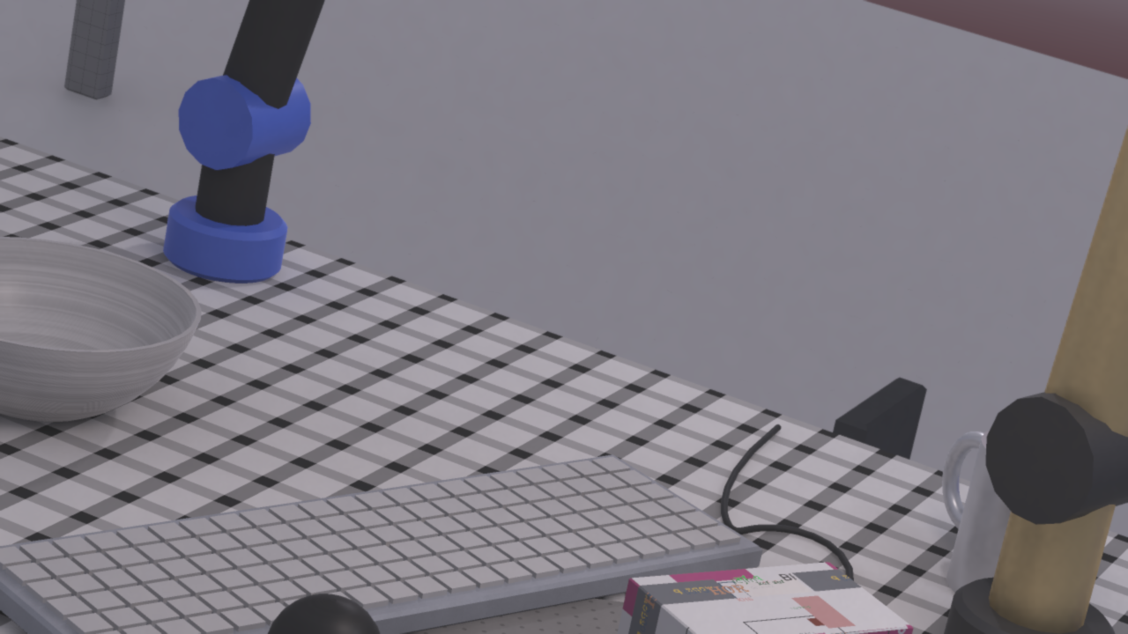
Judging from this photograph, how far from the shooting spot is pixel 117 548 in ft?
5.255

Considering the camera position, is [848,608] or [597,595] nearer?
[848,608]

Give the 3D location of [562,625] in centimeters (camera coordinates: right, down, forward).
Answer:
(-0.1, 16.1, 165.3)

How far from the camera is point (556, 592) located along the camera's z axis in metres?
1.668

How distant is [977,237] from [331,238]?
44.25 inches

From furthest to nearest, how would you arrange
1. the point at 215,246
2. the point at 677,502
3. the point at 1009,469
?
the point at 215,246 → the point at 677,502 → the point at 1009,469

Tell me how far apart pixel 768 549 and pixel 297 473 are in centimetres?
27.0

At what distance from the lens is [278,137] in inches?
79.96

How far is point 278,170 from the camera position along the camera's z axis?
4601mm

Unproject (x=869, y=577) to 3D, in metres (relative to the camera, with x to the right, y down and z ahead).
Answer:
(0.172, 0.147, 1.794)

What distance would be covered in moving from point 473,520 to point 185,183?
2.808 m

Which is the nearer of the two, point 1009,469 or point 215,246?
point 1009,469

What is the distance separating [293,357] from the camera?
194.3cm

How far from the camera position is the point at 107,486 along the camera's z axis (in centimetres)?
171.4

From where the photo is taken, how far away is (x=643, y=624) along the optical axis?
5.030 ft

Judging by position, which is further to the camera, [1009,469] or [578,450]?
[578,450]

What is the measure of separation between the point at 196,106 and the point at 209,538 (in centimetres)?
46.5

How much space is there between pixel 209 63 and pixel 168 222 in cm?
302.2

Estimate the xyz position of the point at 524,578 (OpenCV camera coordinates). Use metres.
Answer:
(-0.020, 0.137, 1.662)

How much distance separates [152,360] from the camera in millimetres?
1752

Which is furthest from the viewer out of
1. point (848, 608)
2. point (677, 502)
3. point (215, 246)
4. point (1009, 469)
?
point (215, 246)

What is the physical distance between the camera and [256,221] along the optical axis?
205.3 centimetres

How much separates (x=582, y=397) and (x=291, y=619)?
0.511 metres
